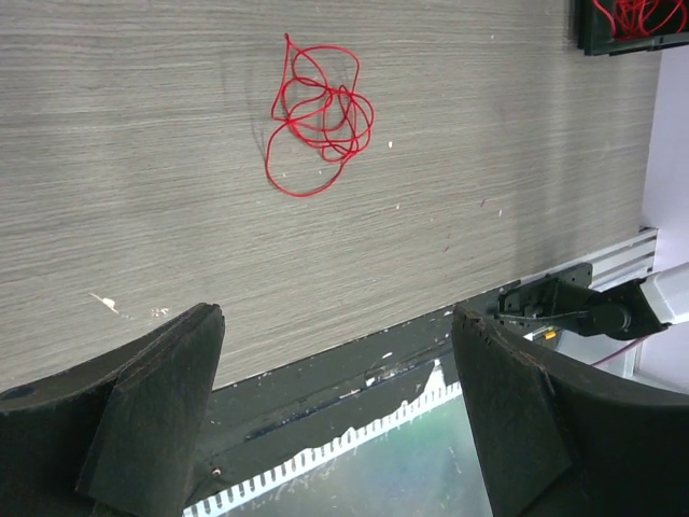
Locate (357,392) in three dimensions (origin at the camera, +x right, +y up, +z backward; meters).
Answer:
(0.013, -0.141, -0.451)

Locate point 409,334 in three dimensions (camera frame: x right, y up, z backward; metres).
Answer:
(0.072, -0.082, -0.474)

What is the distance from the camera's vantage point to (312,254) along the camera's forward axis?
1.275 ft

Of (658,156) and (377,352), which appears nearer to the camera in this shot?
(377,352)

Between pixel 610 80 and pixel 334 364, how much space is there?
53.5cm

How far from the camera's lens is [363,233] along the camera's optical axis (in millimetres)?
413

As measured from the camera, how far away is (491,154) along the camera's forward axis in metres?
0.482

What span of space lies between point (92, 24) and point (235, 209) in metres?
0.152

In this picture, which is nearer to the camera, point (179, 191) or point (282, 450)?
point (179, 191)

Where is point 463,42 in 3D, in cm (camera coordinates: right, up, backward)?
(12.0, 22.2, -42.7)

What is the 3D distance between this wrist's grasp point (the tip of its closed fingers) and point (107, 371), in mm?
79

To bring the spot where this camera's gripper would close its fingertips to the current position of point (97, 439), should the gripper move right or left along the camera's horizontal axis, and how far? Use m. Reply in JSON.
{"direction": "left", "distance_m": 0.040}

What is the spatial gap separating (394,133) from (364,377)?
0.833 ft

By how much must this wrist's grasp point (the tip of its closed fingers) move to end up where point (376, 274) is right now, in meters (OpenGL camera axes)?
(0.034, 0.005, -0.282)

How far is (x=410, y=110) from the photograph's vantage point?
41.1 cm

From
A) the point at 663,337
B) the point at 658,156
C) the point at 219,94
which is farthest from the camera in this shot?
the point at 663,337

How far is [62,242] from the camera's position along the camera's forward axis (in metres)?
0.285

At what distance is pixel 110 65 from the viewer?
0.912 ft

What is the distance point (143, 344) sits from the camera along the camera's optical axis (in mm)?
101

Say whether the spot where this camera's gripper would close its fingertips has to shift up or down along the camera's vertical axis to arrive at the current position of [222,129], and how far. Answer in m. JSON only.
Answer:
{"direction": "up", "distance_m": 0.119}

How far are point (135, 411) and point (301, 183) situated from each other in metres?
0.300

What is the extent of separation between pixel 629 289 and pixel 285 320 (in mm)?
389

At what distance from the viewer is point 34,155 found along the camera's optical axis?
0.267 metres

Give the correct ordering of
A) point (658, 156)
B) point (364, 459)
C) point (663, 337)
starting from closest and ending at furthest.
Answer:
1. point (364, 459)
2. point (658, 156)
3. point (663, 337)

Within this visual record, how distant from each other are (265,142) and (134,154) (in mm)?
99

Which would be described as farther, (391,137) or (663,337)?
(663,337)

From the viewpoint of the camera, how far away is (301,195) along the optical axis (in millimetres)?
363
